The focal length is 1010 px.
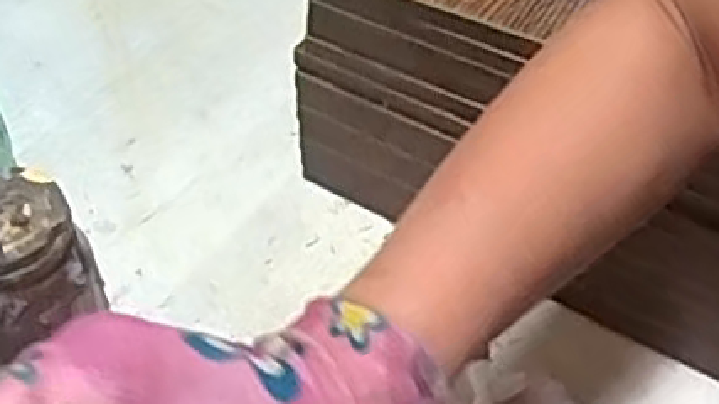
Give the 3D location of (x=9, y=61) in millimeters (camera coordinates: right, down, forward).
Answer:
(-246, -98, 688)

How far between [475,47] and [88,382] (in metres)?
0.31

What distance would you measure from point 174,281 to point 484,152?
0.27 metres

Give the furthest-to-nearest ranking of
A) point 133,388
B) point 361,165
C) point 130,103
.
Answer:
point 130,103, point 361,165, point 133,388

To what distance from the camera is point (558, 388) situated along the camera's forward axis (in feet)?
1.70

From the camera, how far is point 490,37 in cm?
48.9

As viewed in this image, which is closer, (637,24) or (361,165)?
(637,24)

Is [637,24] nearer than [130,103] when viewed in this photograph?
Yes

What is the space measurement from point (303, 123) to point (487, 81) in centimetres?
13.1

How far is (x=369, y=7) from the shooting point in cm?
51.5

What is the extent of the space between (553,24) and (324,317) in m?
0.25

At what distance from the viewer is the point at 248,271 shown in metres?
0.57

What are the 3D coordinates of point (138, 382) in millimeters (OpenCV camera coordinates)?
(-52, 42, 240)

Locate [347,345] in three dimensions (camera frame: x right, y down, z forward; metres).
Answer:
(-0.004, 0.040, 0.289)

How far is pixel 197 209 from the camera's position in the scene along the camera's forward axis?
607mm

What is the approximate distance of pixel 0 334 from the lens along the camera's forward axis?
38.8cm

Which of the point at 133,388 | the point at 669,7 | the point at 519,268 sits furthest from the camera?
the point at 669,7

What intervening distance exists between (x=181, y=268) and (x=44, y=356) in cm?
33.2

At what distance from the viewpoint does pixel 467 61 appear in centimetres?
50.3

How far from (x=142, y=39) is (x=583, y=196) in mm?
479

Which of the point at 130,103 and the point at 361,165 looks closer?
the point at 361,165

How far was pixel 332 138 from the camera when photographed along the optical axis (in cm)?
58.2

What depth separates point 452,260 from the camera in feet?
1.01
